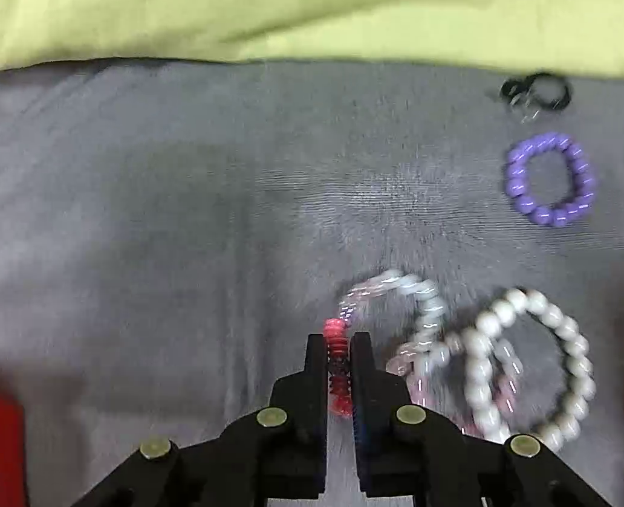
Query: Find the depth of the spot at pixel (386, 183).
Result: ~16.9 centimeters
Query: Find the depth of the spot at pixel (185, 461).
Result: ~6.8 centimeters
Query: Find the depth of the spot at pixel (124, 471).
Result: ~6.0 centimeters
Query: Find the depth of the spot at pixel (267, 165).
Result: ~17.8 centimeters
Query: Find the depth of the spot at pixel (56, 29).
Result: ~16.4 centimeters
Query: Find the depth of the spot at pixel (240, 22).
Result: ~19.0 centimeters
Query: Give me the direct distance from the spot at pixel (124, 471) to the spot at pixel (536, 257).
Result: ~17.2 centimeters
